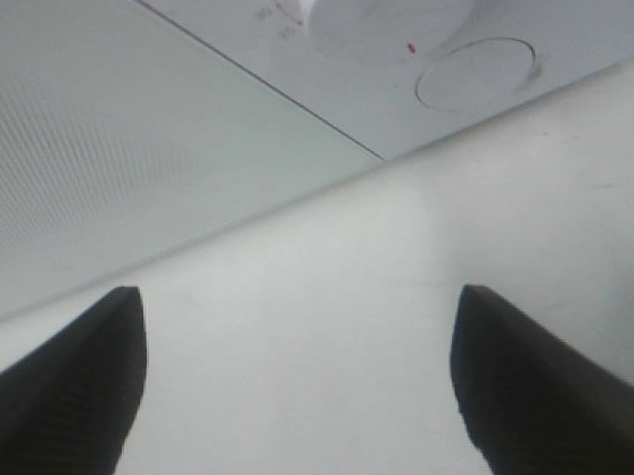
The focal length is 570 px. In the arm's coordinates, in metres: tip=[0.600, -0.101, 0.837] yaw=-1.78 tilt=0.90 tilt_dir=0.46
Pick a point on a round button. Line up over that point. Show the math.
Round button: pixel (475, 72)
Where the gripper would land: (463, 339)
Gap right in the picture ≈ 0.026 m
Gap up in the picture ≈ 0.075 m
Picture right, in the arm's axes = (cos(yaw), sin(yaw)) = (cos(-1.78), sin(-1.78)) = (-0.208, -0.978)
Picture up, in the arm's axes = (-sin(yaw), cos(yaw)) = (0.978, -0.208)
Move = gap right · picture right + gap up · picture up = 0.026 · (-0.208, -0.978) + 0.075 · (0.978, -0.208) = (0.068, -0.041) m
New position = tip + move = (0.600, -0.101) + (0.068, -0.041) = (0.668, -0.142) m
Distance to move = √(0.068² + (-0.041)²) = 0.079 m
Already lined up (within 0.02 m)? 0.079 ≥ 0.02, so no
